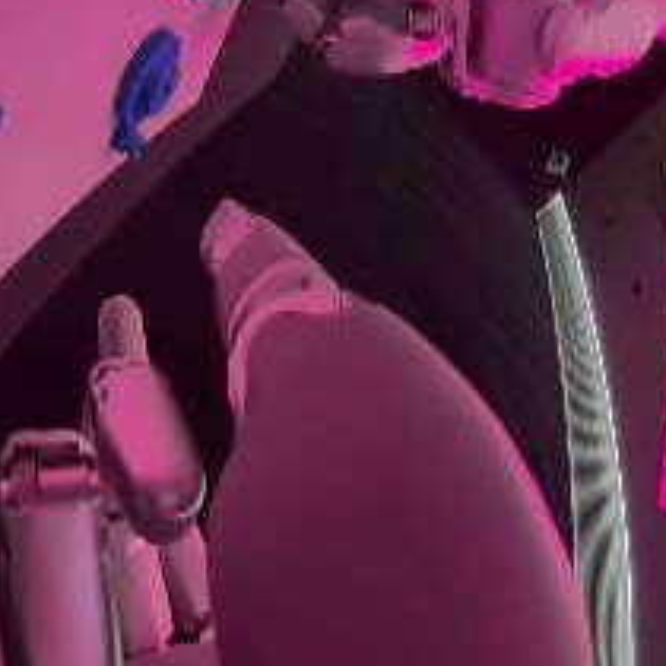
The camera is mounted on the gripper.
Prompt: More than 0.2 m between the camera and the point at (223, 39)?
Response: yes

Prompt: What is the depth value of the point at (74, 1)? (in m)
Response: around 0.143 m

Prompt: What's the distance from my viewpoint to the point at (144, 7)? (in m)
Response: around 0.205 m

